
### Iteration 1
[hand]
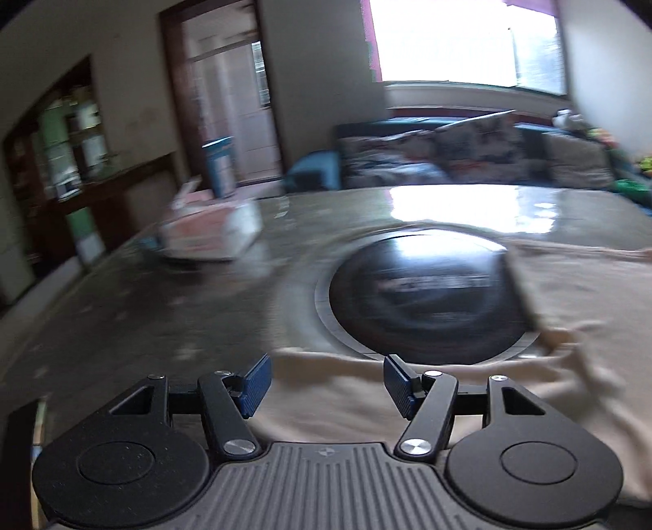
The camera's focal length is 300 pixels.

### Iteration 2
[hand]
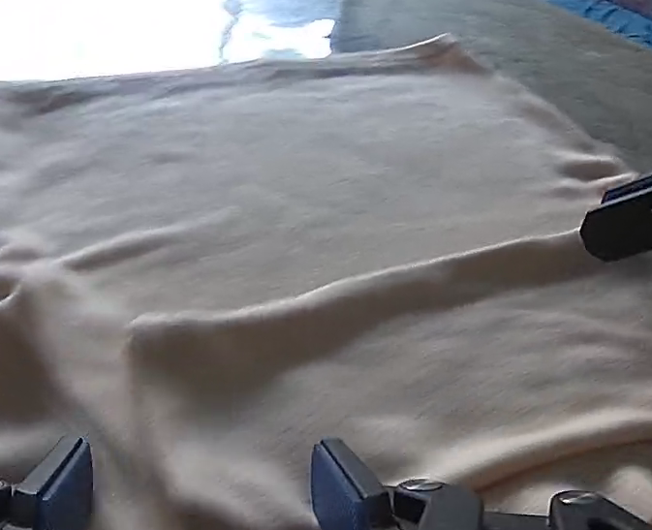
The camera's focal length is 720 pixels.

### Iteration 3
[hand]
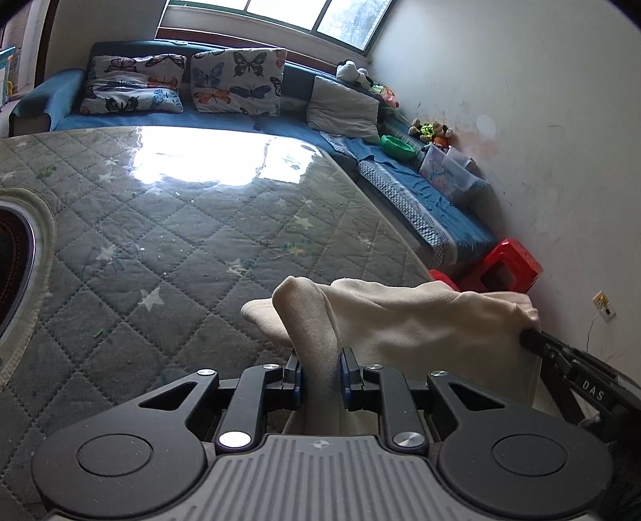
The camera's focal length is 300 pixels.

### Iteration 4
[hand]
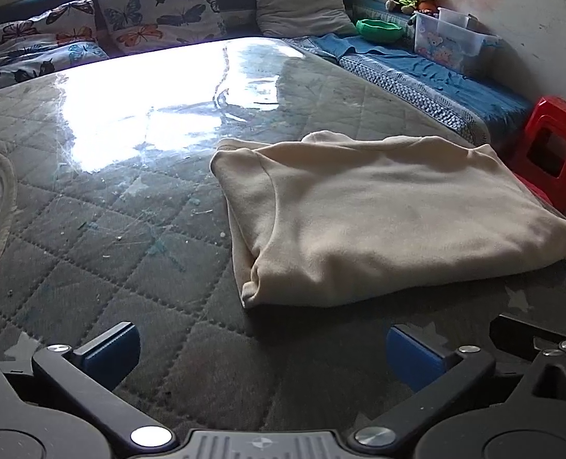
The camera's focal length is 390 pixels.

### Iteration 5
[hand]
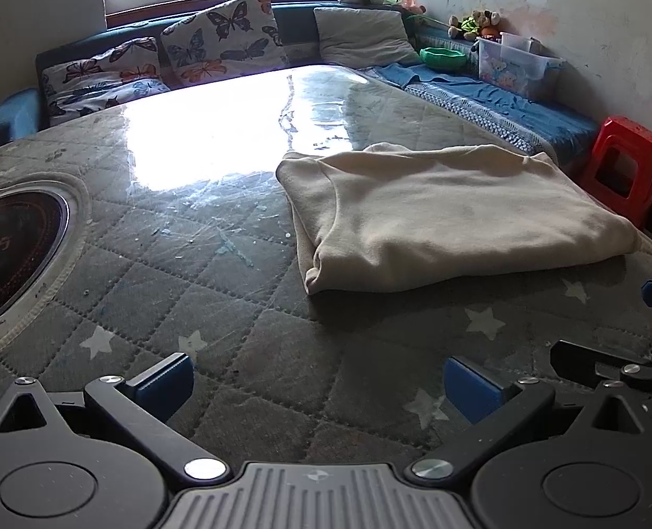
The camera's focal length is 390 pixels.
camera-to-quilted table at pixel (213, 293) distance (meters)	0.23
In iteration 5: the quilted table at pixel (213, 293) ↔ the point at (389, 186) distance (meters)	0.16
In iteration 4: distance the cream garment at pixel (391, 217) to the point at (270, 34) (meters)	2.01
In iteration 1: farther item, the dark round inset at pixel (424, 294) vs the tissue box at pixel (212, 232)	tissue box
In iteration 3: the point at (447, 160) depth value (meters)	1.73
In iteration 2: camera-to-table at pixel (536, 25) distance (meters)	0.56
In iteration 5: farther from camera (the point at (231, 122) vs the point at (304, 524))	point at (231, 122)
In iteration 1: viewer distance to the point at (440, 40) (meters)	1.95
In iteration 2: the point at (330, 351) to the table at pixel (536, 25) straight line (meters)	0.45
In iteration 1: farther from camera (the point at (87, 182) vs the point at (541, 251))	point at (87, 182)
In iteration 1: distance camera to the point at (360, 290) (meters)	0.31
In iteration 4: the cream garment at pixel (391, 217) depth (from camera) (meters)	0.25
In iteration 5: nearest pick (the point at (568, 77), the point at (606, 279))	point at (606, 279)
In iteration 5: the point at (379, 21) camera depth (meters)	2.03
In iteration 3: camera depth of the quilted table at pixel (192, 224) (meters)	0.30
